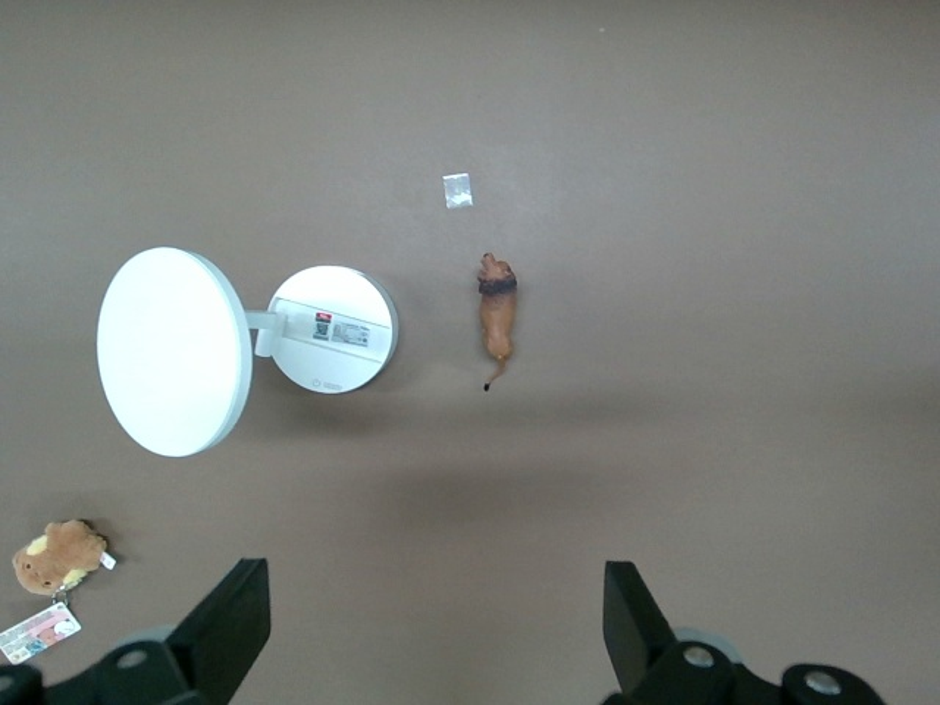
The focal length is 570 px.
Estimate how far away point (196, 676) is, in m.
0.112
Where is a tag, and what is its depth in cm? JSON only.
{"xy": [53, 624], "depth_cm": 59.3}
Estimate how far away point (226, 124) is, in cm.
52.9
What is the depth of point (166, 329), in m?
0.315
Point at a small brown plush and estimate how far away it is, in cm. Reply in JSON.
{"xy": [53, 564], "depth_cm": 55.1}
